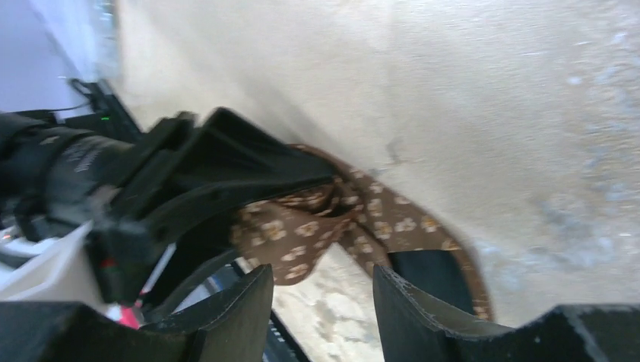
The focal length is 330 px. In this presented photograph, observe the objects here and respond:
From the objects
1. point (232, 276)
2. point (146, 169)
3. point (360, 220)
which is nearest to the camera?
point (146, 169)

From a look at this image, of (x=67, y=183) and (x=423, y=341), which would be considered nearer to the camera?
(x=423, y=341)

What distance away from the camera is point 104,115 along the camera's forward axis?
519 millimetres

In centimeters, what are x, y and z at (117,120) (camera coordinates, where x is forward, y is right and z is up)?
(50.8, -31.0, 9.2)

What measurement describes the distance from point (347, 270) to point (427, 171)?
0.358 feet

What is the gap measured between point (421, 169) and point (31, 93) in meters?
0.851

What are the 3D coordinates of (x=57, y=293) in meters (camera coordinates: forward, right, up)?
(0.127, -0.101, -0.043)

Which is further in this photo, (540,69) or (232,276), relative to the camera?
(232,276)

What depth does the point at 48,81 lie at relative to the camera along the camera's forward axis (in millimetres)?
696

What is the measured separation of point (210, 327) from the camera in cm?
7.2

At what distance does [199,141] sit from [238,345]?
0.119 metres

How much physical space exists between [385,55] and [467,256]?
111mm

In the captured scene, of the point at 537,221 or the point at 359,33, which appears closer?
the point at 537,221

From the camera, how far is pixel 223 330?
2.97 inches

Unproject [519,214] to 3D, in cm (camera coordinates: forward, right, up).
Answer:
(14.3, 8.8, -1.5)

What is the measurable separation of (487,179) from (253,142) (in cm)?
13.0

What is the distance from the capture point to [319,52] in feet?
0.638

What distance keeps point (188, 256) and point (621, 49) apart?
0.208 meters

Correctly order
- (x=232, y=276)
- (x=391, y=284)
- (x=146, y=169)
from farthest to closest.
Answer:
(x=232, y=276) → (x=146, y=169) → (x=391, y=284)

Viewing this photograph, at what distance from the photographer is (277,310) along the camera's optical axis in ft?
1.173

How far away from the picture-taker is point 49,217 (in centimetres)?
16.3

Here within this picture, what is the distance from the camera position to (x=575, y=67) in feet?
0.371

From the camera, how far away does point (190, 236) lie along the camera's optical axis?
19.3 cm
